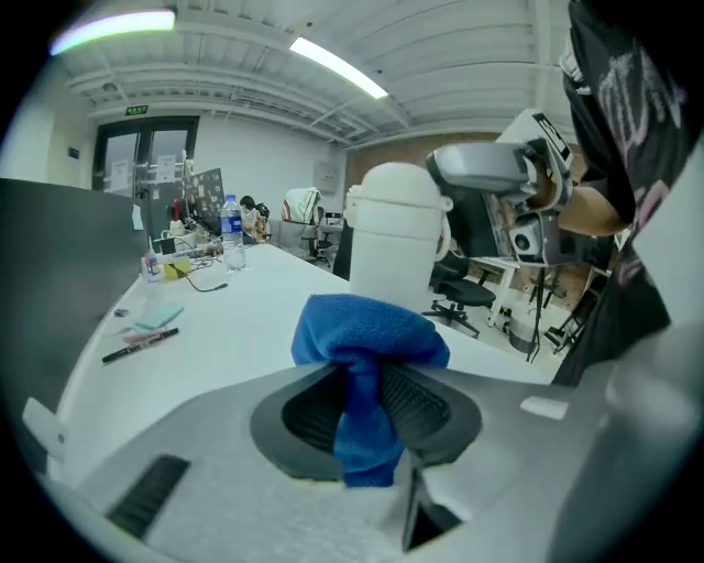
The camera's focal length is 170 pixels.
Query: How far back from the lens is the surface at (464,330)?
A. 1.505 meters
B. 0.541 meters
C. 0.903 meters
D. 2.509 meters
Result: A. 1.505 meters
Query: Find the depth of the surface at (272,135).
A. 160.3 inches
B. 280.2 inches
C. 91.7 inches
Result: C. 91.7 inches
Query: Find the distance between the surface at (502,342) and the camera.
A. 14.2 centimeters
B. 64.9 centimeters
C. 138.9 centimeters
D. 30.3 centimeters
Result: C. 138.9 centimeters
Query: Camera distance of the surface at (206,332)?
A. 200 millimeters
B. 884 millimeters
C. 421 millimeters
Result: A. 200 millimeters
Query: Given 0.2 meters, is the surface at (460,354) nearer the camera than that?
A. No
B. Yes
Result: A. No
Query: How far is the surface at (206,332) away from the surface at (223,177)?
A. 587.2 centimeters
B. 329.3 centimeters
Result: B. 329.3 centimeters
